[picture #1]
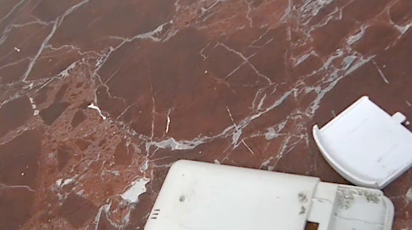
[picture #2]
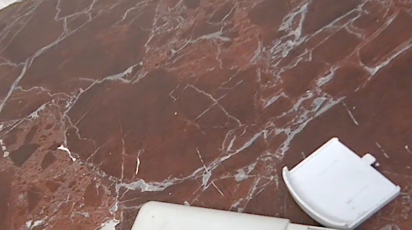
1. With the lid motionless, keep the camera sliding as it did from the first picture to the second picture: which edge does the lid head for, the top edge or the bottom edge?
the bottom edge
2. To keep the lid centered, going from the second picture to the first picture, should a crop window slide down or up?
up
